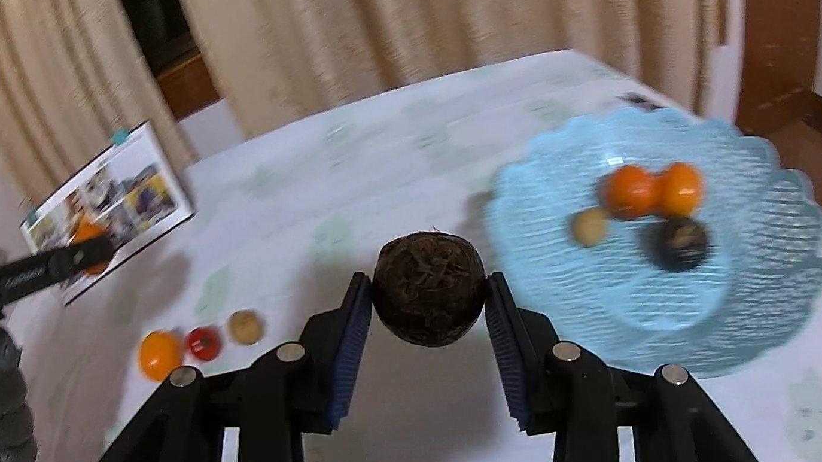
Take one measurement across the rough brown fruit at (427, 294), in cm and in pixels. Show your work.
Physical size ≈ 3.8 cm
Opposite edges: (426, 346), (430, 232)
Apparent size = sqrt((430 - 426)^2 + (346 - 232)^2) = 114 px
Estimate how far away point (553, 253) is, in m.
0.221
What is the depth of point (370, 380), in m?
0.198
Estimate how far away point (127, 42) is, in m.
0.534
